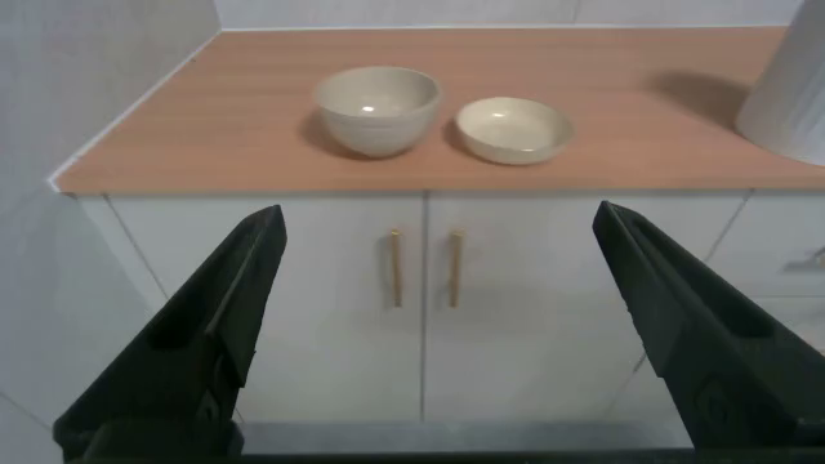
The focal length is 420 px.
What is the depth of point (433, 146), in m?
0.534
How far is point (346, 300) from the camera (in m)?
0.646
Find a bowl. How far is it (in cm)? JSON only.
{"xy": [377, 101], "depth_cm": 56.2}
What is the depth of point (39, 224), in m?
0.473
